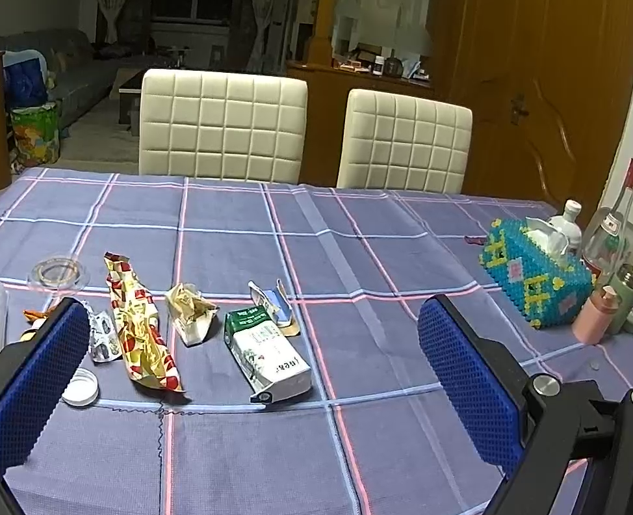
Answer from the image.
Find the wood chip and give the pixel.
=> Not in the image
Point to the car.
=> Not in this picture
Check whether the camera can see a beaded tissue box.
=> Yes
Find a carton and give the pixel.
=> x=265, y=354
